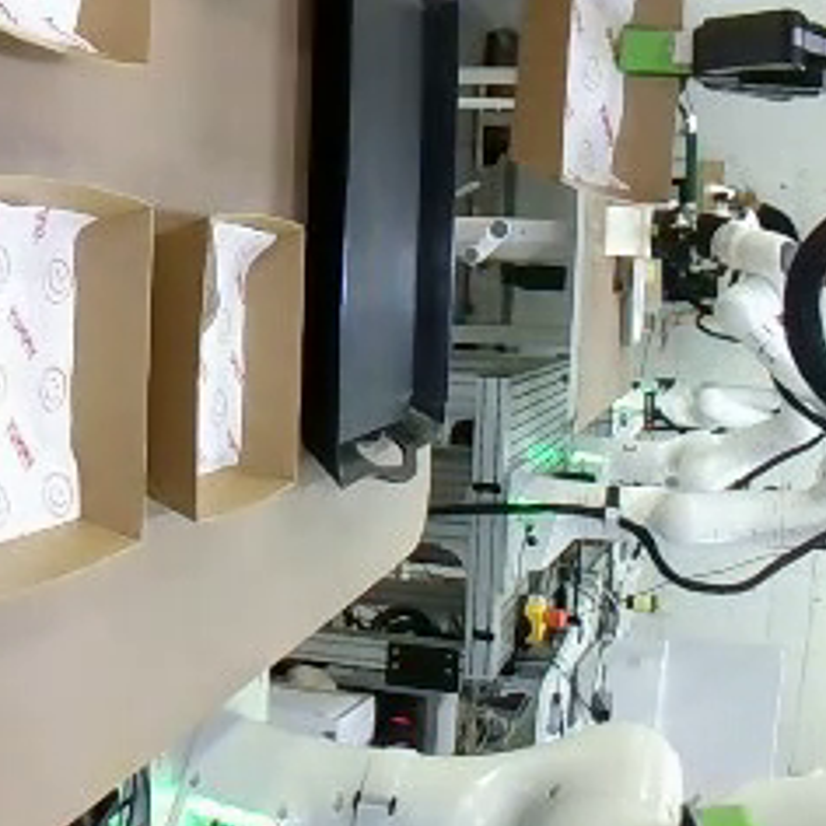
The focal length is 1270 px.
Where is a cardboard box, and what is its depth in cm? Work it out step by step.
Location: (117, 239)
Endpoints: (21, 591), (31, 181)
Apparent size = sqrt((31 - 21)^2 + (591 - 181)^2) = 410 px
Real size ≈ 15.5 cm
Depth = focal length * real size / apparent size = 1270 * 15.5 / 410 = 48.0 cm
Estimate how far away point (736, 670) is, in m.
2.712
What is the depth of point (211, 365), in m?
0.654
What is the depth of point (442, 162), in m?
1.007
